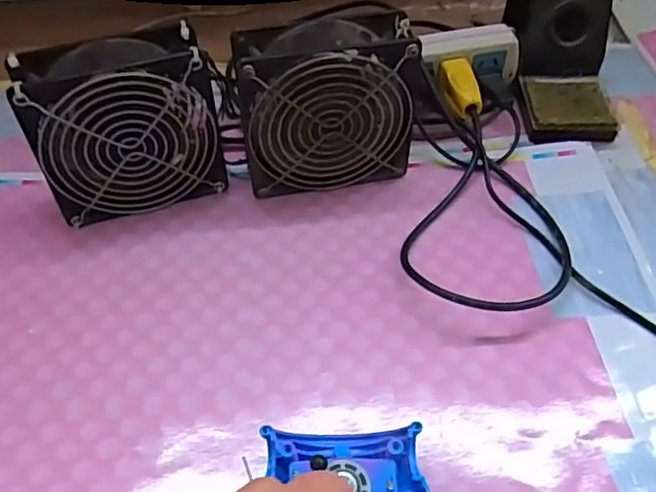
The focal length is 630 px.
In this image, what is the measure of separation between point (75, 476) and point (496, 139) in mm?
395

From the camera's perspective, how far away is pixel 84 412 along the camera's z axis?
36.2cm

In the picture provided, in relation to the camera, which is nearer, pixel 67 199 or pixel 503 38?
pixel 67 199

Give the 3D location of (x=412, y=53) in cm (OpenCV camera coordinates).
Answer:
(5.4, -12.3, 40.4)

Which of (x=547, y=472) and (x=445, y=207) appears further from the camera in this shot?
(x=445, y=207)

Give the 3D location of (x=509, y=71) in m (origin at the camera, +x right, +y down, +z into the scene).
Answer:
(0.153, -0.147, 0.534)

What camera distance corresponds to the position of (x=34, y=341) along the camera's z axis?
392 millimetres

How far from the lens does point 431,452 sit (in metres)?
0.344

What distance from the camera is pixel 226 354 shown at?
0.389 meters

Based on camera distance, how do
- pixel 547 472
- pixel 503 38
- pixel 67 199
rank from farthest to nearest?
pixel 503 38
pixel 67 199
pixel 547 472

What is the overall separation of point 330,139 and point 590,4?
255 mm

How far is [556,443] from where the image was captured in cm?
34.7

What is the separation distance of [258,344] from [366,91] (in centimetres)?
18.1

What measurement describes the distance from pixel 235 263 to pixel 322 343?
0.291 feet

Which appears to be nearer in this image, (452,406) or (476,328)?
(452,406)

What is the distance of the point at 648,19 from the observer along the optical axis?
2.023ft

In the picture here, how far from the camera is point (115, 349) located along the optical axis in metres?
0.390

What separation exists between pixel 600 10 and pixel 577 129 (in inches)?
4.09

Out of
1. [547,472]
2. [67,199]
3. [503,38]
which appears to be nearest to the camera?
[547,472]

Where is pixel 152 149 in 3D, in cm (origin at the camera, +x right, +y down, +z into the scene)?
(-11.9, -6.6, 42.7)

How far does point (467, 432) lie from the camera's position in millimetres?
352

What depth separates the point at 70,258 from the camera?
43.9 cm

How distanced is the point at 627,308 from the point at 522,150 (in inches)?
6.19
